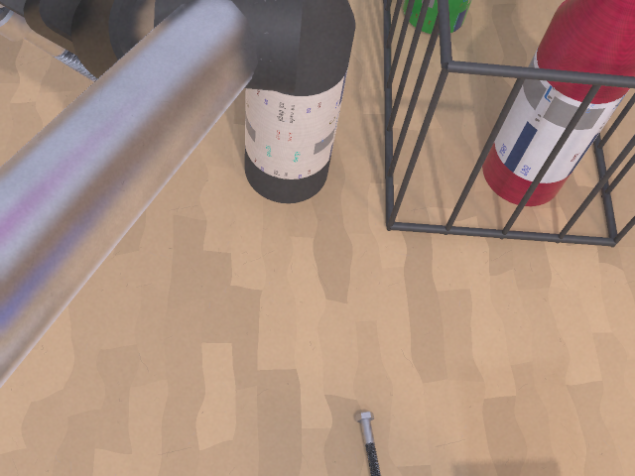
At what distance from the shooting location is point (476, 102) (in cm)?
76.4

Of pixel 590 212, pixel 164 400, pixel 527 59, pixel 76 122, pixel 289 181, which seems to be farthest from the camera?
pixel 527 59

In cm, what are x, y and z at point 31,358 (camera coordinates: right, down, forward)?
(-22.1, 9.3, 60.2)

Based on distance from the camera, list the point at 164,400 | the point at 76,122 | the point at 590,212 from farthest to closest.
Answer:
the point at 590,212 → the point at 164,400 → the point at 76,122

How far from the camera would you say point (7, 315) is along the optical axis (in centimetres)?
18.9

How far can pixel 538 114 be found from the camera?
24.13 inches

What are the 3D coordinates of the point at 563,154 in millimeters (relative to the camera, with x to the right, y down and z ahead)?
(201, -69, 638)

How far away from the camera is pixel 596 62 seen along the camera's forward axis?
54.6cm

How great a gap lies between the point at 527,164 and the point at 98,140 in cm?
49.6

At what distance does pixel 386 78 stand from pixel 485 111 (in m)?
0.10

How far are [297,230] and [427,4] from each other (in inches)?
8.54

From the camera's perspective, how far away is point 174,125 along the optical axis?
0.25m

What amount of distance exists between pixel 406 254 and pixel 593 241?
169mm

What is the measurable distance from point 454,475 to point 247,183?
30.2 cm

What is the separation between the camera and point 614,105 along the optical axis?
0.59 meters

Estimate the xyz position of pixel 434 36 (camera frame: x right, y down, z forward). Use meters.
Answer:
(0.081, -0.141, 0.544)

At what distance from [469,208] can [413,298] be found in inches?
4.25

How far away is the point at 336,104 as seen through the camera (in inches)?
23.37

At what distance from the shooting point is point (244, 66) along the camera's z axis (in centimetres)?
29.5

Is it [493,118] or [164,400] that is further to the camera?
[493,118]

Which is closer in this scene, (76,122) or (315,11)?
(76,122)

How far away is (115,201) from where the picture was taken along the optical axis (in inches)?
8.88
